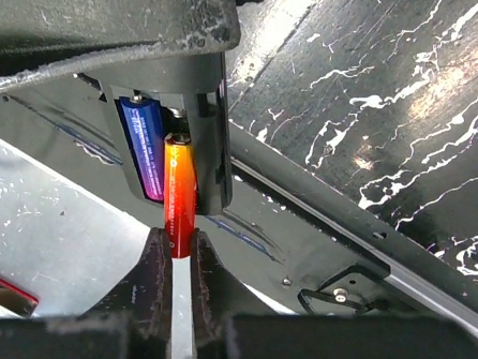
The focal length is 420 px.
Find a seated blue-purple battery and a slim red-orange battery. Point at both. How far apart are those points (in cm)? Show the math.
Seated blue-purple battery: pixel (142, 155), depth ≈ 12.8 cm
Slim red-orange battery: pixel (179, 192), depth ≈ 13.1 cm
Difference in the image plane ≈ 1.6 cm
Depth difference = 13.1 − 12.8 = 0.3 cm
Distance = √(difference in the image plane² + depth difference²) = √(1.6² + 0.3²) = 1.6 cm
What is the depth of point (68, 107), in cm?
37.3
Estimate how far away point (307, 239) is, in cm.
39.6
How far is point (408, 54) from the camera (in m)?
0.266
